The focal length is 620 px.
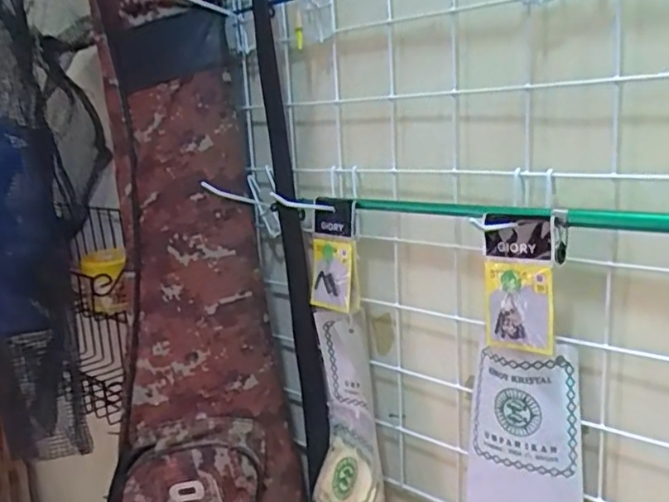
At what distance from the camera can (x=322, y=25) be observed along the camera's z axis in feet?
1.826

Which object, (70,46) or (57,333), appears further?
(57,333)

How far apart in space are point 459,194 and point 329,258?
5.12 inches

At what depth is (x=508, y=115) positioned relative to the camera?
17.81 inches

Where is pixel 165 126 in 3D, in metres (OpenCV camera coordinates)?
(-0.157, -0.116, 0.580)

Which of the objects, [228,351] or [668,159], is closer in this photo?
[668,159]

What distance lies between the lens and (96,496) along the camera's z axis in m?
1.212

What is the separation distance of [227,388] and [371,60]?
32.5 centimetres

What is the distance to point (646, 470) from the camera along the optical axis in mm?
444

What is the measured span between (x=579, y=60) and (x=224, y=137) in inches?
12.13

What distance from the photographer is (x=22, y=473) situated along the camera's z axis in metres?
1.196

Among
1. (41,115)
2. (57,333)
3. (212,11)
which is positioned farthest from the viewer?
(57,333)

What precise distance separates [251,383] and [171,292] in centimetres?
11.3

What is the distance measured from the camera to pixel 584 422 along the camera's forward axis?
450 millimetres

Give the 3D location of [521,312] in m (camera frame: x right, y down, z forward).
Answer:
(0.130, 0.043, 0.434)

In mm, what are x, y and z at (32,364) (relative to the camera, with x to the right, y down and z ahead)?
(-442, 167, 914)

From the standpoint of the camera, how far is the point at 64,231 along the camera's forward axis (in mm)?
794

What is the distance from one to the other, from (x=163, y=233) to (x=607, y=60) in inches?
15.50

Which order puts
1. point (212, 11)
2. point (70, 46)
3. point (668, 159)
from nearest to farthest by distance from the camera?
1. point (668, 159)
2. point (212, 11)
3. point (70, 46)

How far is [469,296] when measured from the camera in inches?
19.81

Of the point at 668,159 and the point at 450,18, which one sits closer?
the point at 668,159

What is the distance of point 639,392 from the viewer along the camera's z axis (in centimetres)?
43.8

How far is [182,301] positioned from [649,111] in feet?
1.368
